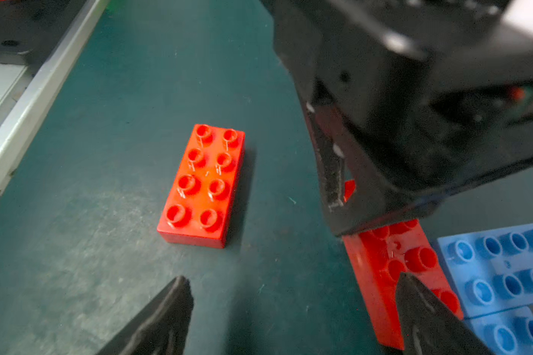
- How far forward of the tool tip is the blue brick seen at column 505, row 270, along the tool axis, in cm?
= 2.8
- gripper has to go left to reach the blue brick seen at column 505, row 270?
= No
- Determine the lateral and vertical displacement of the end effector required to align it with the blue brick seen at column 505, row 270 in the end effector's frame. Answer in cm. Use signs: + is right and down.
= [11.2, 2.2]
